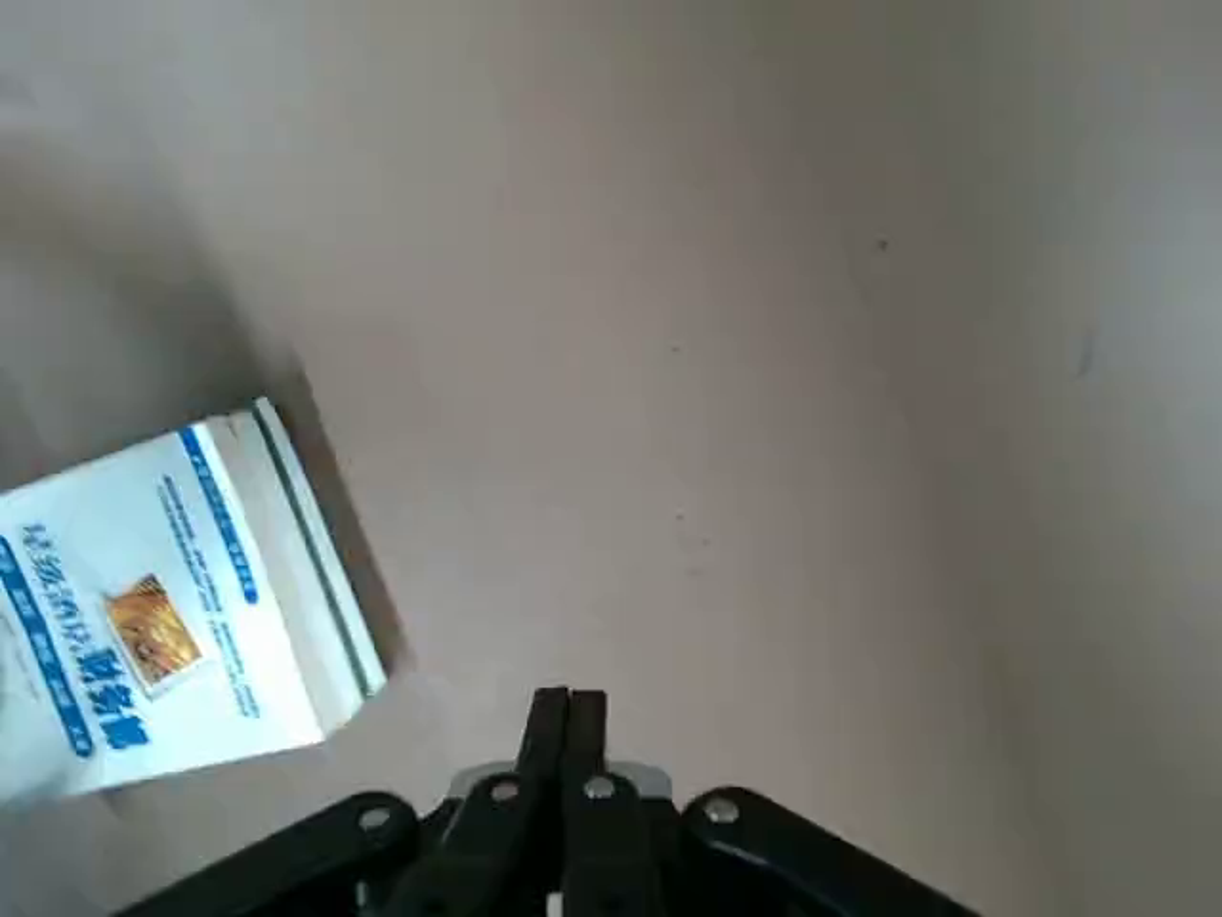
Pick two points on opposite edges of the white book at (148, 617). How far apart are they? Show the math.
Actual size ≈ 16.2 cm
Endpoints: (91, 463), (202, 764)
Apparent size = √((202 - 91)² + (764 - 463)²) = 321 px
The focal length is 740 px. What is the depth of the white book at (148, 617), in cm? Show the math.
Depth = focal length · actual size / apparent size = 740 · 16.2 / 321 = 37.3 cm
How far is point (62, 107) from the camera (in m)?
0.386
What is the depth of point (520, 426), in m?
0.370
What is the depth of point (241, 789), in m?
0.443
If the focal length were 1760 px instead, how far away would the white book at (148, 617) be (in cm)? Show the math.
Depth = focal length · actual size / apparent size = 1760 · 16.2 / 321 = 88.8 cm
